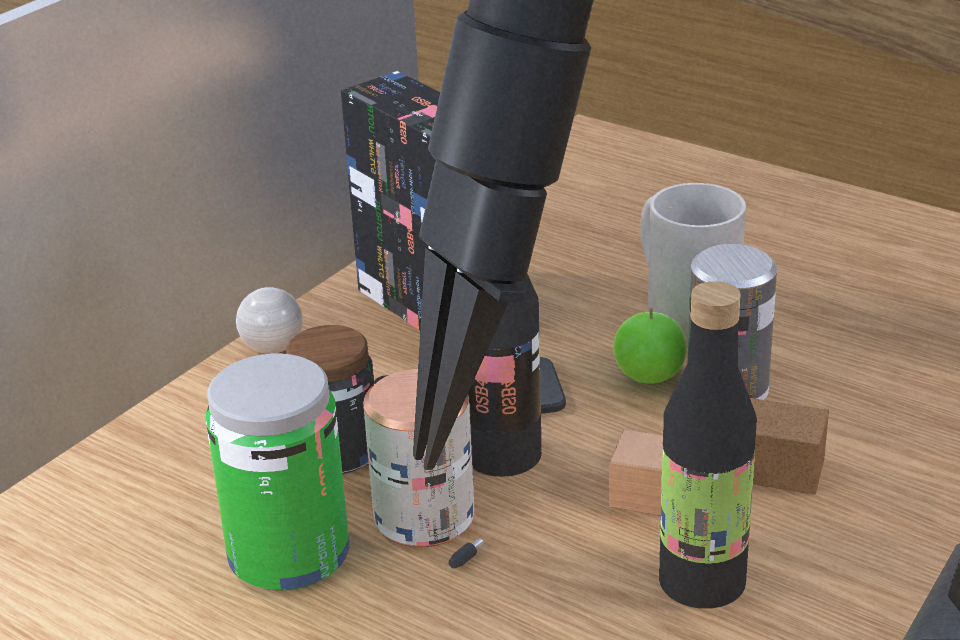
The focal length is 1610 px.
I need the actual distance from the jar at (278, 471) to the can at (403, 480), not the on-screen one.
around 4.0in
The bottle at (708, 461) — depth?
around 40.4in
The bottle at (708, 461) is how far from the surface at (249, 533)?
around 12.4in
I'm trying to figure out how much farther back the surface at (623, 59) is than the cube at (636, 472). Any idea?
around 112.5in
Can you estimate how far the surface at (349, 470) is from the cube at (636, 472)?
around 8.7in
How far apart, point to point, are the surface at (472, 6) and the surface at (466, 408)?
around 14.4in
